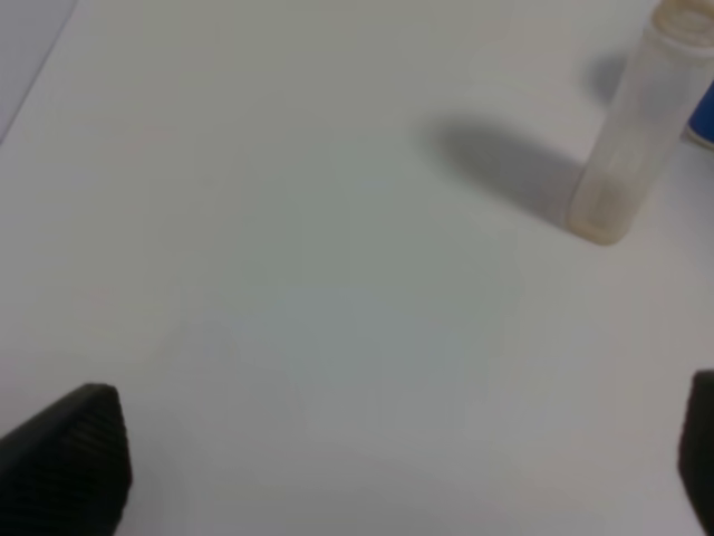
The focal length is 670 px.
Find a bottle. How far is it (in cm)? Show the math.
Position in the image: (629, 145)
Edge pixels: (612, 101), (680, 136)
Span in pixels = √((680 − 612)² + (136 − 101)²) = 76 px
Real span ≈ 4.1 cm
Depth = focal length × real span / span in pixels = 670 × 4.1 / 76 = 36.1 cm
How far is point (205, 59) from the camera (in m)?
0.536
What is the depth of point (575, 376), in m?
0.377
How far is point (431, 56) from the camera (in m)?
0.552
